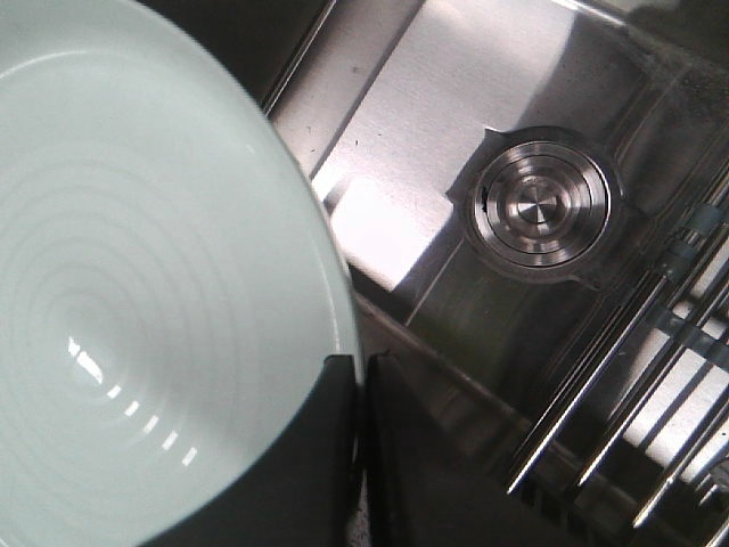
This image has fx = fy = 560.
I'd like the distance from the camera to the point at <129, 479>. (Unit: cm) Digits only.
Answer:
15.7
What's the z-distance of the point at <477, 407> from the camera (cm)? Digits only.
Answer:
46.9
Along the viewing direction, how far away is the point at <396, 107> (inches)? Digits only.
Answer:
20.7
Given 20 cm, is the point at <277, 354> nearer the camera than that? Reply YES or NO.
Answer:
YES.
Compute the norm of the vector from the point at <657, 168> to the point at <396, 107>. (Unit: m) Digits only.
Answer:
0.226
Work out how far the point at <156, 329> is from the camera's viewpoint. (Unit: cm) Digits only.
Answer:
15.7
